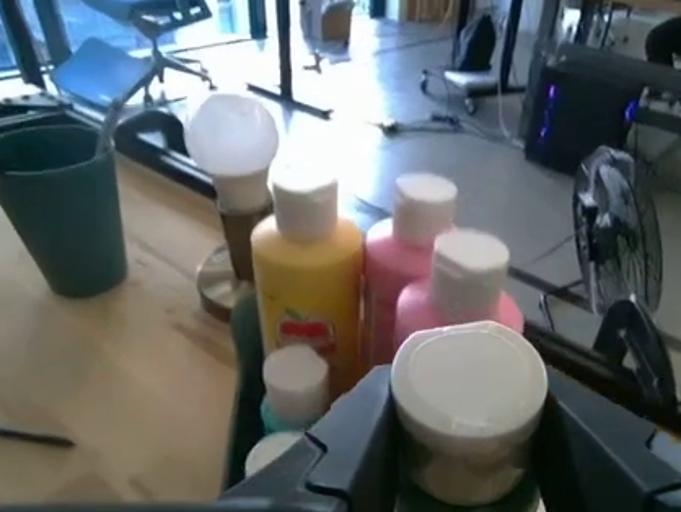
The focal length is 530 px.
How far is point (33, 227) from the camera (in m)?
0.350
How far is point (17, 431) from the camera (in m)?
0.296
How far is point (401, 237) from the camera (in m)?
0.230
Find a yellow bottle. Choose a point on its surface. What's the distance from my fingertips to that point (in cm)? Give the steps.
Where the fingertips would meet: at (470, 382), depth ~ 10.9 cm
Yellow bottle: at (305, 242), depth ~ 22.7 cm
Forward = object depth - fingertip depth = 22.7 - 10.9 = 11.8 cm
Right of the fingertips ~ -6.0 cm
Down from the fingertips ~ -4.0 cm
Distance = sqrt(forward**2 + right**2 + down**2) = sqrt(11.8**2 + (-6.0)**2 + (-4.0)**2) = 13.8 cm
